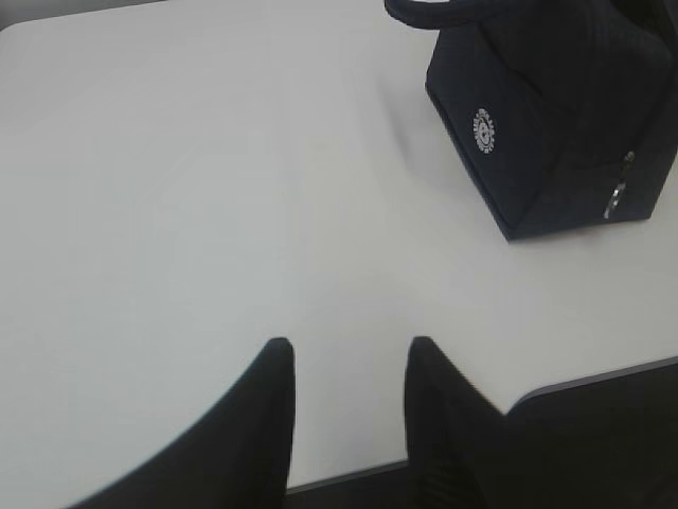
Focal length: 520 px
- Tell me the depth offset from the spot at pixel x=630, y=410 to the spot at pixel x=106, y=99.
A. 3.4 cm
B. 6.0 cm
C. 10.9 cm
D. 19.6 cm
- D
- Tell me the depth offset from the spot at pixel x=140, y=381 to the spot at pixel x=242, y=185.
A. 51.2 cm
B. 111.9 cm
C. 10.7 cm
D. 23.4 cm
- C
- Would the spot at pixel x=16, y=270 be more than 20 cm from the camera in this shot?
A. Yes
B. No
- A
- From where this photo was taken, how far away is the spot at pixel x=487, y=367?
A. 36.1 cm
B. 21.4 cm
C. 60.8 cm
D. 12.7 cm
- A
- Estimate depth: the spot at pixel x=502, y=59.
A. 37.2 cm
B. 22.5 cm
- A
